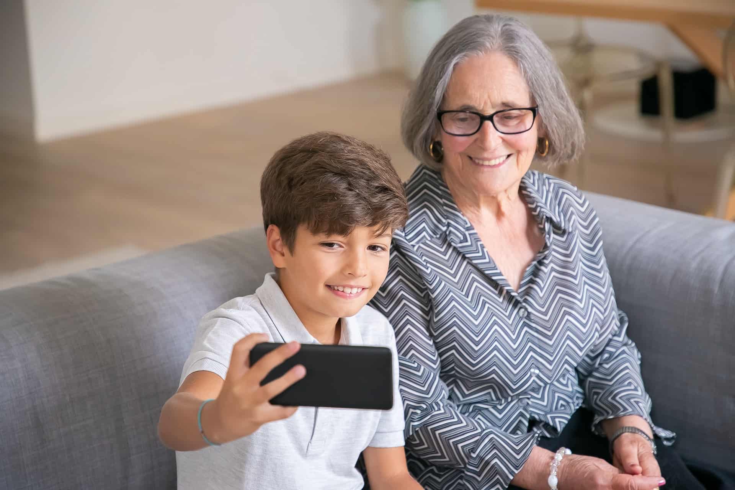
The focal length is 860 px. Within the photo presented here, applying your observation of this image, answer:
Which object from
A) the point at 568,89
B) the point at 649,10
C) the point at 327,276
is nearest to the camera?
the point at 327,276

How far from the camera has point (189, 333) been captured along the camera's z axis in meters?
1.43

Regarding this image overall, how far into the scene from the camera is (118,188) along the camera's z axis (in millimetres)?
4133

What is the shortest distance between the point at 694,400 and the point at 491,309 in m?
0.44

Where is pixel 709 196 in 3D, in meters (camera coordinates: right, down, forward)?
(1.50, -0.21, 3.79)

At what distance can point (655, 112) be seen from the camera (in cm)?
477

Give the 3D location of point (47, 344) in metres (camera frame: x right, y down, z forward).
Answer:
(-0.48, 0.15, 1.30)

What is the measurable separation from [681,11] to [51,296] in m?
2.27

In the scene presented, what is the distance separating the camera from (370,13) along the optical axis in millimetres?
6246

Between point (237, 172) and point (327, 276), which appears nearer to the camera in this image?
point (327, 276)

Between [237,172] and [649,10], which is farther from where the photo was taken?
[237,172]

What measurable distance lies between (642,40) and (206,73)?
2771mm

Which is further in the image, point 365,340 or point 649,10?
point 649,10

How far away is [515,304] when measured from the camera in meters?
1.48

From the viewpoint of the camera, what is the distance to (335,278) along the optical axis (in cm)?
115

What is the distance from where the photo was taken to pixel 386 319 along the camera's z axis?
4.49 ft

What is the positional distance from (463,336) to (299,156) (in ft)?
1.45

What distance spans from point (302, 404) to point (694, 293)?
937 mm

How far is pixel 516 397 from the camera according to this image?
1501 millimetres

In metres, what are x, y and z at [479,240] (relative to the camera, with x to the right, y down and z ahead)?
(0.19, -0.01, 1.49)

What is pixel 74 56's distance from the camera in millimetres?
4934

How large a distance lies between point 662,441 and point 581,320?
268mm

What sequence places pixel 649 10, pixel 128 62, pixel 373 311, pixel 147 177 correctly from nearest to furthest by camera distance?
pixel 373 311, pixel 649 10, pixel 147 177, pixel 128 62
